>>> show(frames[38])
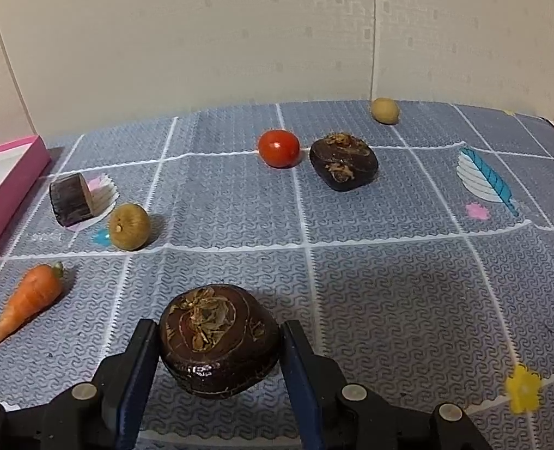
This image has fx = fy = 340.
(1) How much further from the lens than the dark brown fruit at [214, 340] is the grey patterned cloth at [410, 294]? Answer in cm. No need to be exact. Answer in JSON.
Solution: {"estimate_cm": 6}
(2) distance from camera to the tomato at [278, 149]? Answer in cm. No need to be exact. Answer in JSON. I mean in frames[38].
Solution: {"estimate_cm": 23}
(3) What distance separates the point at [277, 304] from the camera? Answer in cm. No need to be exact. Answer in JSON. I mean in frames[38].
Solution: {"estimate_cm": 16}
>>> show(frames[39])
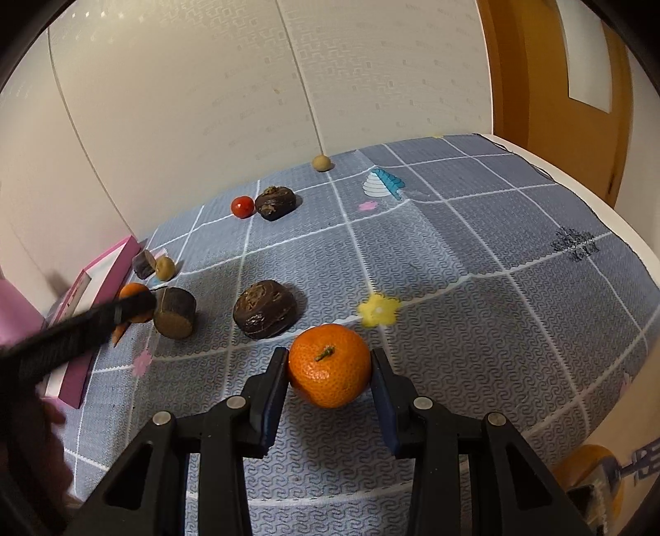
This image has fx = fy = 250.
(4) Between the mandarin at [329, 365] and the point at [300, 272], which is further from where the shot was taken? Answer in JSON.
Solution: {"estimate": "point at [300, 272]"}
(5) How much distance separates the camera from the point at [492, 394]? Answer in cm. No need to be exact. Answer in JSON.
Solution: {"estimate_cm": 10}
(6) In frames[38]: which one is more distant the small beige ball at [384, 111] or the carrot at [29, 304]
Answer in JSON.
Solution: {"estimate": "small beige ball"}
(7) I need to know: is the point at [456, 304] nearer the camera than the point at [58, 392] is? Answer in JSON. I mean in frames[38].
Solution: {"estimate": false}
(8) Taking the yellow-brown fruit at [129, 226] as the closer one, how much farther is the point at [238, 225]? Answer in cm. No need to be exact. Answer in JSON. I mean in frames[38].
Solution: {"estimate_cm": 3}
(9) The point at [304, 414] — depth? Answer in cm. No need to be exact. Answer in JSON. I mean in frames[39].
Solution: {"estimate_cm": 12}
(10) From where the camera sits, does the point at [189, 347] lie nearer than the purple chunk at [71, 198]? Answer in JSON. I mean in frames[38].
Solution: {"estimate": true}
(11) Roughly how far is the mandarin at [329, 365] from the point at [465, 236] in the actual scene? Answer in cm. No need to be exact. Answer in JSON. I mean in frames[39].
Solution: {"estimate_cm": 16}
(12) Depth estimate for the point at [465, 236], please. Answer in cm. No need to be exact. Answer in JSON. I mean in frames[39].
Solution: {"estimate_cm": 18}
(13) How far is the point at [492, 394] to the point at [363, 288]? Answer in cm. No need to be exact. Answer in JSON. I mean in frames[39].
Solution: {"estimate_cm": 11}
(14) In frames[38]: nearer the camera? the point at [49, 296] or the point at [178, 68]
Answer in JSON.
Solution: {"estimate": "point at [49, 296]"}
